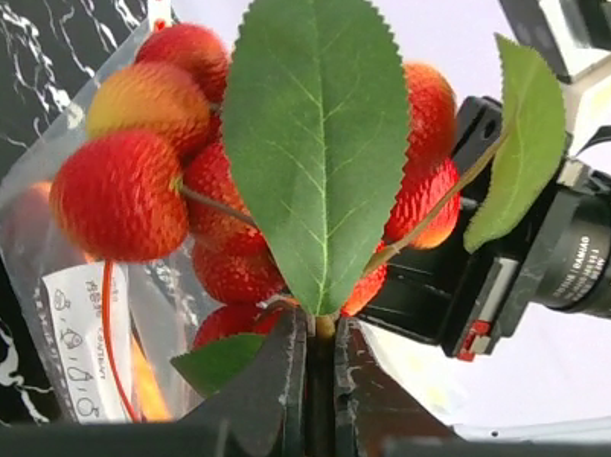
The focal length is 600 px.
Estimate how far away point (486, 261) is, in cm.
23.6
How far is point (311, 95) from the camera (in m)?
0.125
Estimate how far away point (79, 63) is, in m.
0.543
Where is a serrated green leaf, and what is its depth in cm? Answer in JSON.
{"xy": [317, 111], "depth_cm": 12.4}
